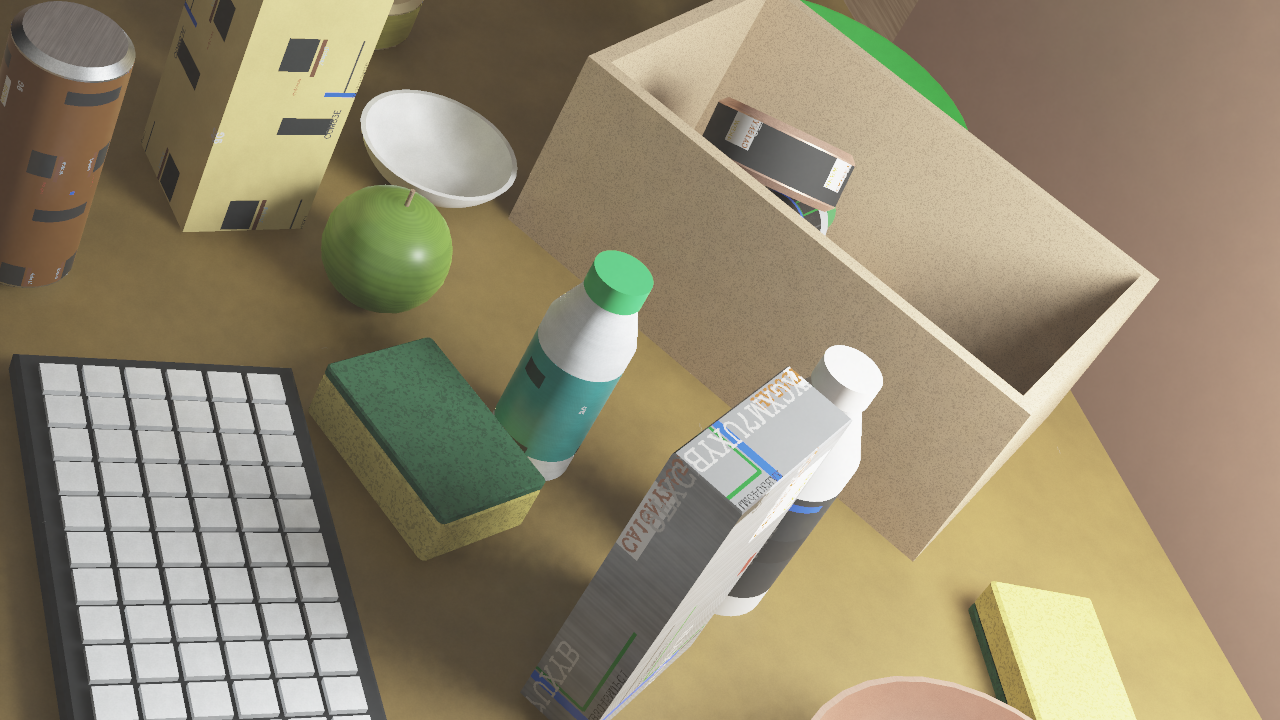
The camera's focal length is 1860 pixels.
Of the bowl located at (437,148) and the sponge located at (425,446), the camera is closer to the sponge.
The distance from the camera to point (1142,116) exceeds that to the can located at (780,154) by 30.2 centimetres.
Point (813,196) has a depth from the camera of 101.9 centimetres.
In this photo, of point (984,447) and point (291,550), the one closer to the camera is point (291,550).
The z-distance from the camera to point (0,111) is 81.4 centimetres.
